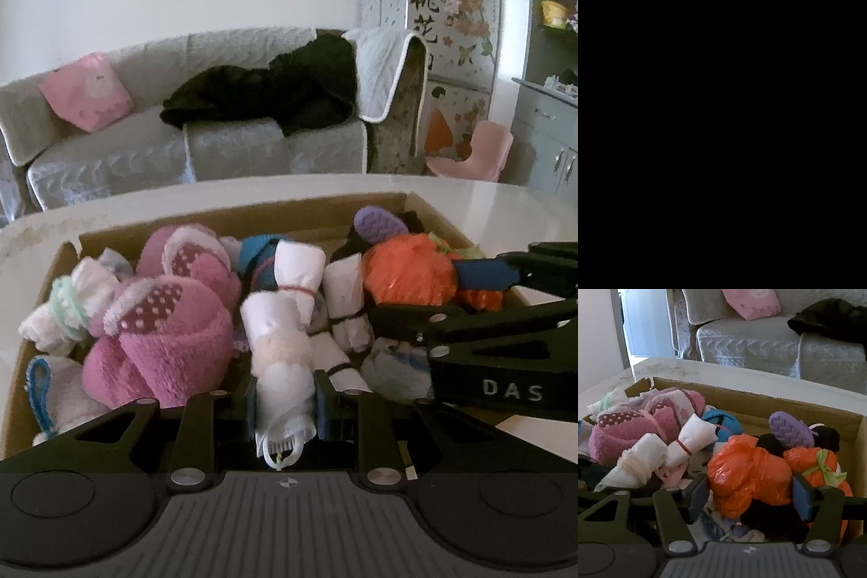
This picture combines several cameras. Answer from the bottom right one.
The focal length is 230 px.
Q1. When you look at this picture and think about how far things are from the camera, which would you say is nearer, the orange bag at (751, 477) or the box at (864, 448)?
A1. orange bag

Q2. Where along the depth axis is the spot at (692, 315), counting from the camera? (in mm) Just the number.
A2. 1192

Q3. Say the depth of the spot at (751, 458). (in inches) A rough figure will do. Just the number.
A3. 6

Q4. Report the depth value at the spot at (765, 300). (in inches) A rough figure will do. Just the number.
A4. 51

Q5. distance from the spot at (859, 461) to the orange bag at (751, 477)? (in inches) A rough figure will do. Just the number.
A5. 5

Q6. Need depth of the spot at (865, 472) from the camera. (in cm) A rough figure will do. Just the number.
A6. 16

